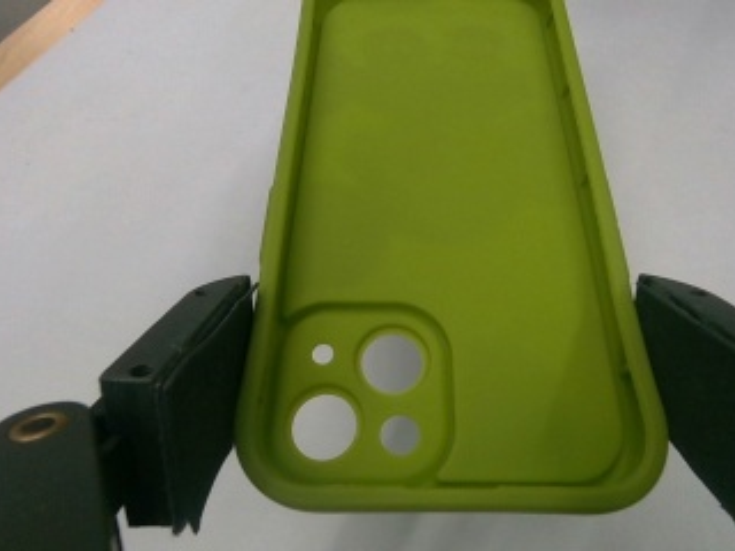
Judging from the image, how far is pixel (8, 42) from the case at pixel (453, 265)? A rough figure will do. 444 millimetres.
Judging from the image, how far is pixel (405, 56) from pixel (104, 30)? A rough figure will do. 281 millimetres.
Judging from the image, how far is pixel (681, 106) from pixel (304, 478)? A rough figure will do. 215 millimetres.
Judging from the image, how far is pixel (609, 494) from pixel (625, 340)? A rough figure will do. 25 millimetres.
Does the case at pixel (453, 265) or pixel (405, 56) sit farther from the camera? Pixel (405, 56).
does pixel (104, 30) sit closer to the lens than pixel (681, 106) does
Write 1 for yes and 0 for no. 0
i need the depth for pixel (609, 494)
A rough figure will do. 74 millimetres.
